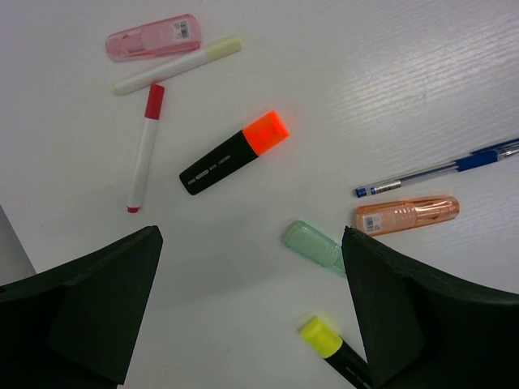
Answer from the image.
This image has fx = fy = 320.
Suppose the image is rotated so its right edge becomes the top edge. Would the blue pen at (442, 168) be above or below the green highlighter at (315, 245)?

Above

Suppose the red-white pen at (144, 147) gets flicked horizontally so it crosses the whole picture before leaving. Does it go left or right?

Right

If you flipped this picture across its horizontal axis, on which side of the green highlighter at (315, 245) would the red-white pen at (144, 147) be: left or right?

Left

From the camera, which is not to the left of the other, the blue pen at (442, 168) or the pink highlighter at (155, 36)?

The blue pen

